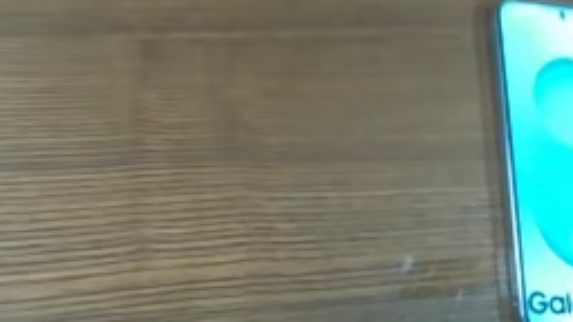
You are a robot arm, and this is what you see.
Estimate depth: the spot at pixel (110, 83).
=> 27.5 centimeters
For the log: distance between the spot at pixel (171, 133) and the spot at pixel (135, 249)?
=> 4.6 centimeters
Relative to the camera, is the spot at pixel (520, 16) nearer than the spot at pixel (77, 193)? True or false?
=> false
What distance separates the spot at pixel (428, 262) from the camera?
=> 30.1 centimeters
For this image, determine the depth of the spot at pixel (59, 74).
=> 27.0 centimeters
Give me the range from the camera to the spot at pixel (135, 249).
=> 26.6 centimeters
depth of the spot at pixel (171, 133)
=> 27.8 centimeters
